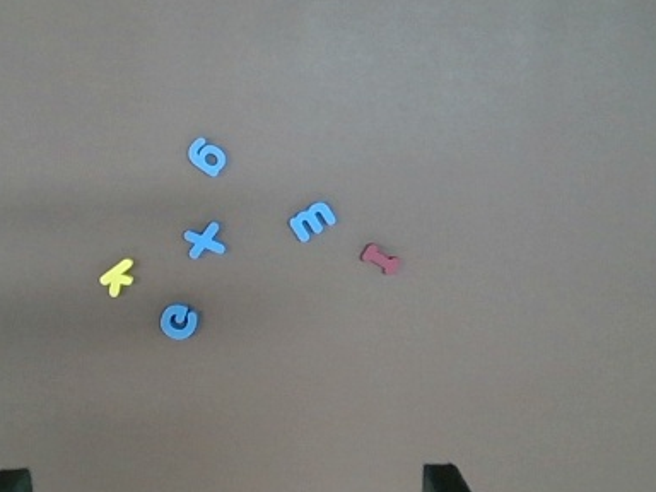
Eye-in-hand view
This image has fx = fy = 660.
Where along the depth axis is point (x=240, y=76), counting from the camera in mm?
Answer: 557
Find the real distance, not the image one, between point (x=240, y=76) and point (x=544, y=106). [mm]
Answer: 264
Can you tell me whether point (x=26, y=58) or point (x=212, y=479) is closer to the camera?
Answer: point (x=26, y=58)
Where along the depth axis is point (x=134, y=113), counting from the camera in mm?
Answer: 555
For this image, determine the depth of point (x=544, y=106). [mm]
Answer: 585
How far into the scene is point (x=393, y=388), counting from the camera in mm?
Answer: 620
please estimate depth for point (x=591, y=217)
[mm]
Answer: 606
